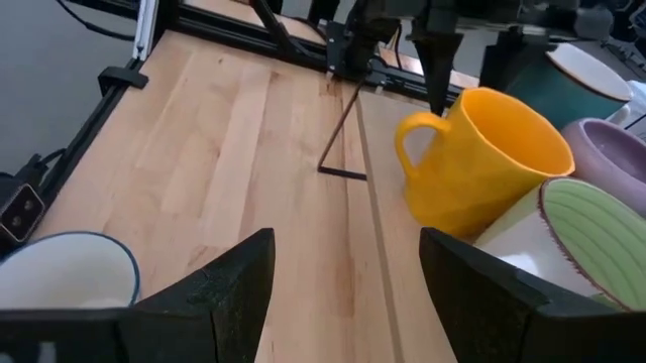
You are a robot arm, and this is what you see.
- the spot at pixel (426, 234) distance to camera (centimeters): 10.4
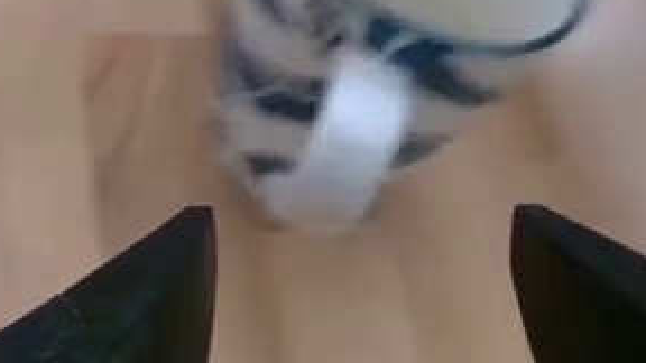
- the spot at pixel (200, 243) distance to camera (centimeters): 9.3
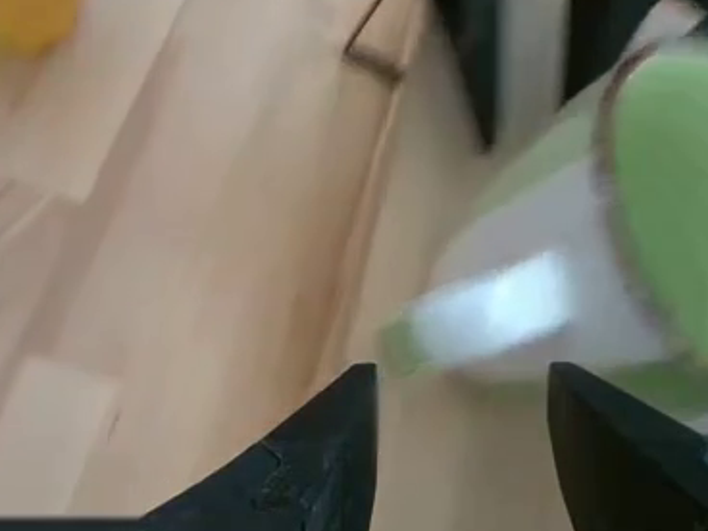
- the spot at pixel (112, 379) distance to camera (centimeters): 31.4
